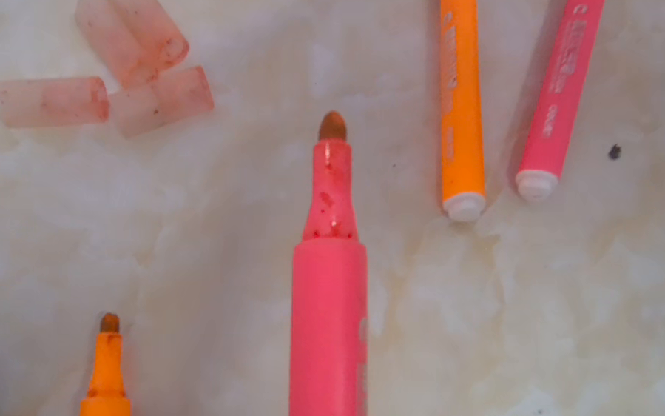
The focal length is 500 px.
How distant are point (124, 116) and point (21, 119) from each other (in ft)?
0.126

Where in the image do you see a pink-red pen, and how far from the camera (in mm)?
[328, 375], 86 mm

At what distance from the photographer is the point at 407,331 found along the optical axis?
176 millimetres

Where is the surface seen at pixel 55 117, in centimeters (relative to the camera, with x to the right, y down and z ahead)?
(-10.3, -3.0, 18.8)

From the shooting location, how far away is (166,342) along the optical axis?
6.53 inches

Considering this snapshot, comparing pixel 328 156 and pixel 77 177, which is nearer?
pixel 328 156

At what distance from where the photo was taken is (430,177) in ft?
0.663

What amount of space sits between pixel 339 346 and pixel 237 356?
9.0 centimetres

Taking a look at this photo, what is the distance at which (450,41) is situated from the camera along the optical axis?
21.5 centimetres

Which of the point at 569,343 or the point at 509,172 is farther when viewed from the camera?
the point at 509,172

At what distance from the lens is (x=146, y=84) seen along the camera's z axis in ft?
0.621

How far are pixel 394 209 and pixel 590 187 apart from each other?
0.083m

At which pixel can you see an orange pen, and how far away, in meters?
[462,90], 0.204 meters

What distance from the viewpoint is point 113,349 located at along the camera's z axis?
0.154 metres

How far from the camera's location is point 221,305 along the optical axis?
0.567ft

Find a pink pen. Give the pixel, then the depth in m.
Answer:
[557,83], 0.210 m

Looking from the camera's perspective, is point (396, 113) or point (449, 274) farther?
point (396, 113)

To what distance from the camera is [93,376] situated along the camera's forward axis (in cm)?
15.0

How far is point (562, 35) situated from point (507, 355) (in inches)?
5.10

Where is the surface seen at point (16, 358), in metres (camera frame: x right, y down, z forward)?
(-0.105, 0.047, 0.159)
